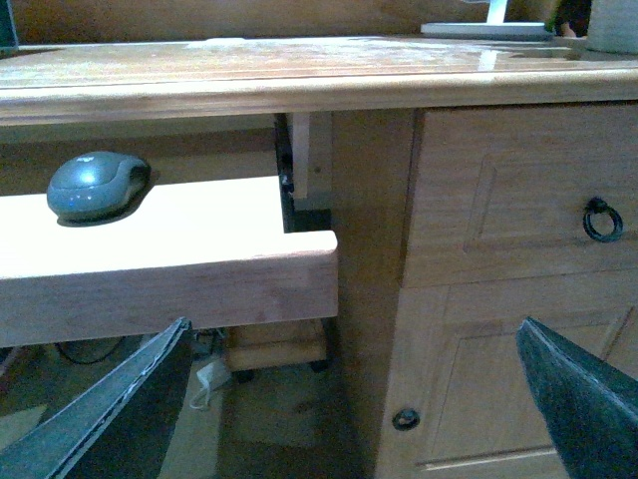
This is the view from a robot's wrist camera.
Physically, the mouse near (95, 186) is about 0.08 m in length.
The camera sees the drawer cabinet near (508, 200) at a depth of 0.39 m.
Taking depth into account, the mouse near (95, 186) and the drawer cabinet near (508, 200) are 0.36 m apart.
